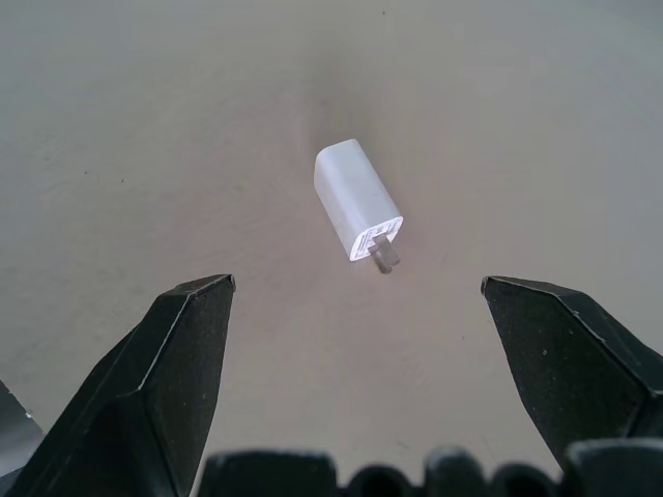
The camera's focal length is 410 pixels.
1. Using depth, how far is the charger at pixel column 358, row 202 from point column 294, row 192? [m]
0.05
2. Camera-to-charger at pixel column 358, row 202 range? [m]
0.20
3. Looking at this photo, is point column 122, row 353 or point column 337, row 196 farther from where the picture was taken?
point column 337, row 196
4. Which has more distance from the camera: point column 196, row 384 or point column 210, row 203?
point column 210, row 203
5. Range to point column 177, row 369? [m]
0.07
